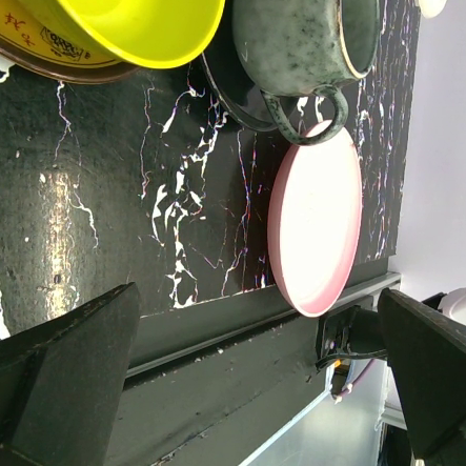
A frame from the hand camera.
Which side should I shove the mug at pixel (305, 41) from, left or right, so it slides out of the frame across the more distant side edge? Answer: right
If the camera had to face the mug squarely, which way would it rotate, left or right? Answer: right
